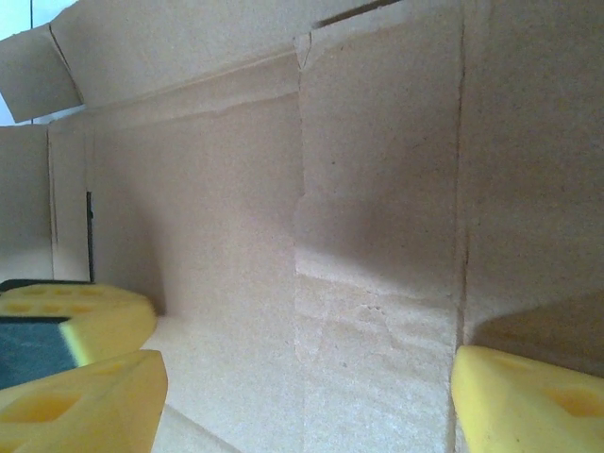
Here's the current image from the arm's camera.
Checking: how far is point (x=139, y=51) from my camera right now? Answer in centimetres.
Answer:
18.3 centimetres
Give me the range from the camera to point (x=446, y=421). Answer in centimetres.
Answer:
10.1 centimetres
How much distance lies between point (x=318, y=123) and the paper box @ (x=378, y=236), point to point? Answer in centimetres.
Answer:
4.2 centimetres
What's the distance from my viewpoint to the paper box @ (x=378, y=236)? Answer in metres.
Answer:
0.110 metres
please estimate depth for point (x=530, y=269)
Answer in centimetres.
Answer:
8.7 centimetres
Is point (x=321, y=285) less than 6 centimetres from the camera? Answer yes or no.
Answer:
No
